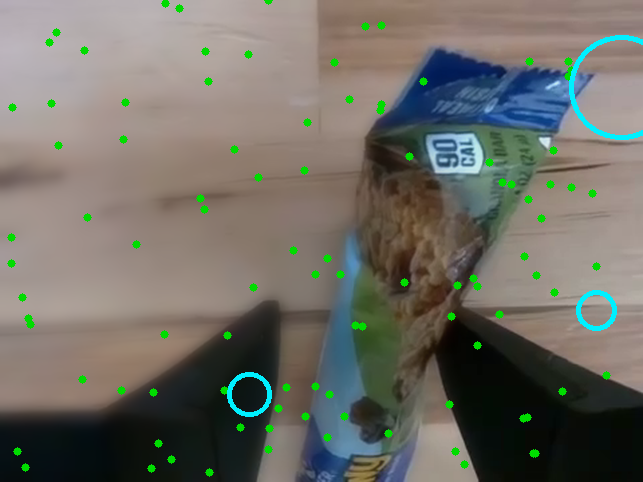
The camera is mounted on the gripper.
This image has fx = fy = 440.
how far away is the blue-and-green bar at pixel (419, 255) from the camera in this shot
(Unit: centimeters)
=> 7.5 centimeters
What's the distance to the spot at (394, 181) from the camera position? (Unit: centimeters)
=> 7.2 centimeters
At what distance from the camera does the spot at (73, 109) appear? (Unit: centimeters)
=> 8.2 centimeters
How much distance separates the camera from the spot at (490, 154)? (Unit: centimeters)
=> 6.8 centimeters
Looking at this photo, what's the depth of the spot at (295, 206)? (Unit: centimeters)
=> 9.0 centimeters
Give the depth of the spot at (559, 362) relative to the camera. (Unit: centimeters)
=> 7.2 centimeters
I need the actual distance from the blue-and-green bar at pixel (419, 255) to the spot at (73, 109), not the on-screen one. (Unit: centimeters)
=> 7.0 centimeters
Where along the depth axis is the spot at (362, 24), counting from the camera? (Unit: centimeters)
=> 7.4 centimeters
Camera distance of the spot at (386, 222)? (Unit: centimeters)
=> 7.6 centimeters
